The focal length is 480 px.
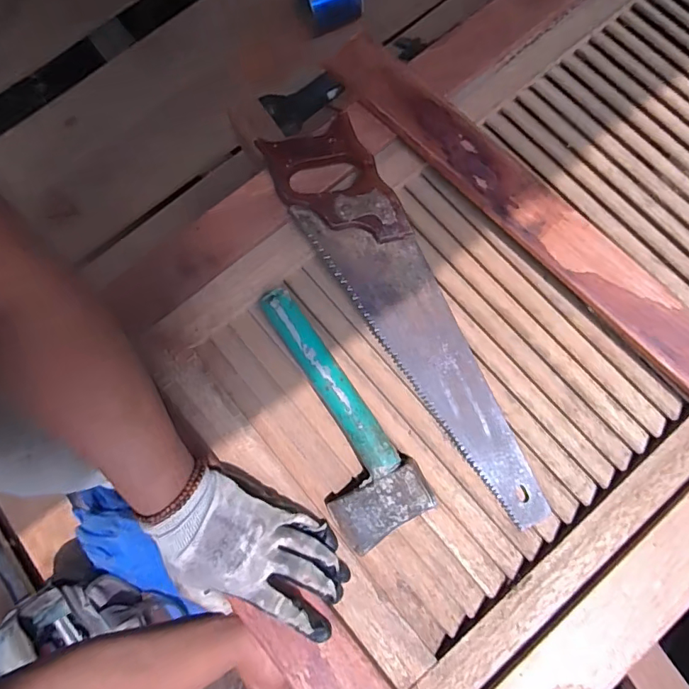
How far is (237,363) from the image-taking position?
20.04 inches

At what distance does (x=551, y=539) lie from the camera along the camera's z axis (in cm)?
45.4

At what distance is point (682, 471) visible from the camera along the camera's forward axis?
45.8 centimetres

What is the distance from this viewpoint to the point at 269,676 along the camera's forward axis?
49.1 centimetres

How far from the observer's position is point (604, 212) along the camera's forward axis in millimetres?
542

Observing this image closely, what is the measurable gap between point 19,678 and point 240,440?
0.235 m

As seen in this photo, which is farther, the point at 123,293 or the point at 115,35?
the point at 115,35

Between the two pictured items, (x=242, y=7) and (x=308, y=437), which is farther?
(x=242, y=7)

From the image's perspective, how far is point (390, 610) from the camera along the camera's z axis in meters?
0.438

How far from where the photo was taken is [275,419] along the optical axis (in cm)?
49.5

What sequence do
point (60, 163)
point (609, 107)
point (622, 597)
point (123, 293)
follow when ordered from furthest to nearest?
1. point (60, 163)
2. point (609, 107)
3. point (123, 293)
4. point (622, 597)

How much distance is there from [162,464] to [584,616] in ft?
1.275

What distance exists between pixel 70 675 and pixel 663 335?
589 millimetres

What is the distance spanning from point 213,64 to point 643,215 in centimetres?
109.1

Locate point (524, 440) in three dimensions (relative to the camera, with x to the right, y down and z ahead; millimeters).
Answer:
(181, 96, 481)

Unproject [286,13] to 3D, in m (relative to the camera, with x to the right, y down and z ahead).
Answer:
(-0.145, -0.829, 1.200)

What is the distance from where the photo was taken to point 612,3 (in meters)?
0.590

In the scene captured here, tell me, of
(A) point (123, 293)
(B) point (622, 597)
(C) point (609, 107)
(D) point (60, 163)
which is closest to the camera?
(B) point (622, 597)

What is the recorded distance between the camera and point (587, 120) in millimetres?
571

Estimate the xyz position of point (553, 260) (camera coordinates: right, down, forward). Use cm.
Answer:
(21.9, -8.8, 50.1)

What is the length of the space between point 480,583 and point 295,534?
0.185 m

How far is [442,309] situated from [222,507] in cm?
28.7

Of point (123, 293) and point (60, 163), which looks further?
point (60, 163)
